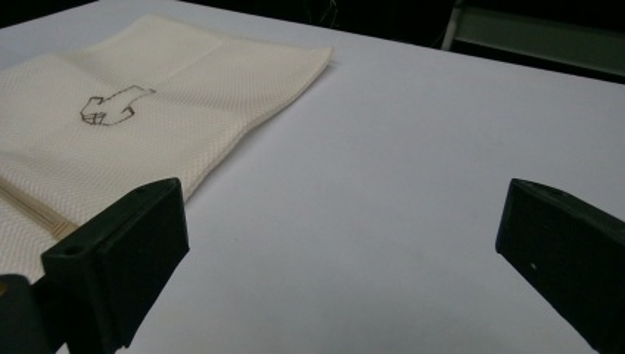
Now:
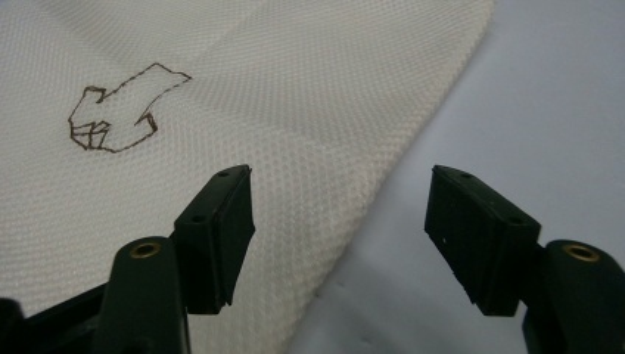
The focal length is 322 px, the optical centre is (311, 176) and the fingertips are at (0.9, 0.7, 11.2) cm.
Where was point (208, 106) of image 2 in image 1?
[165, 103]
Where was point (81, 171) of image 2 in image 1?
[89, 135]
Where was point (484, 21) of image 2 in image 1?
[325, 59]
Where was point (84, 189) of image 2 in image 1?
[91, 141]
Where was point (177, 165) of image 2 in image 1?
[146, 128]
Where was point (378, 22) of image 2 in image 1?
[268, 62]
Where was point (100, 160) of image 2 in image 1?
[100, 129]
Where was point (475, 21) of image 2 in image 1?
[321, 59]
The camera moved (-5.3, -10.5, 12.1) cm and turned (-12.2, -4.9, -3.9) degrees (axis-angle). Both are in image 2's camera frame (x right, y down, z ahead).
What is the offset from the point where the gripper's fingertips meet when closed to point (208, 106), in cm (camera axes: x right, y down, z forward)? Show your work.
Match in image 1: (165, 103)
Lens distortion: small
Without the rotation = (165, 103) rotated by (12.2, 4.9, 3.9) degrees = (195, 21)
Disparity in y = 21 - 106 = -85 px
Pixels from centre = 21 - 176 = -155 px
Depth = (focal length * move down - pixels from centre * move ahead) / disparity = (322 * (-10.5) - (-155) * 12.1) / (-85) = (-3381 - (-1875.5)) / (-85) = -1505.5 / (-85) = 17.7 cm
Right of the camera = (x - centre x) * depth / focal length = (208 - 311) * 17.7 / 322 = -5.7 cm
Down from the camera = (y - centre y) * depth / focal length = (106 - 176) * 17.7 / 322 = -3.8 cm
Offset = (right, down, depth) - fingertips = (-5.7, -3.8, 17.7) - (0.9, 0.7, 11.2) = (-6.6, -4.5, 6.5) cm
Would closing now pinch that exact spot? no
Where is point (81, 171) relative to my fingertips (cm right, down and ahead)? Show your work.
Match in image 1: (89, 135)
Lens distortion: small
Without the rotation = (89, 135) rotated by (12.2, 4.9, 3.9) degrees = (122, 52)
Disparity in y = 52 - 171 = -119 px
Pixels from centre = 52 - 176 = -124 px
Depth = (focal length * move down - pixels from centre * move ahead) / disparity = (322 * (-10.5) - (-124) * 12.1) / (-119) = (-3381 - (-1500.4)) / (-119) = -1880.6 / (-119) = 15.8 cm
Right of the camera = (x - centre x) * depth / focal length = (81 - 311) * 15.8 / 322 = -11.3 cm
Down from the camera = (y - centre y) * depth / focal length = (171 - 176) * 15.8 / 322 = -0.2 cm
Offset = (right, down, depth) - fingertips = (-11.3, -0.2, 15.8) - (0.9, 0.7, 11.2) = (-12.2, -0.9, 4.6) cm
Would closing now pinch that exact spot? no
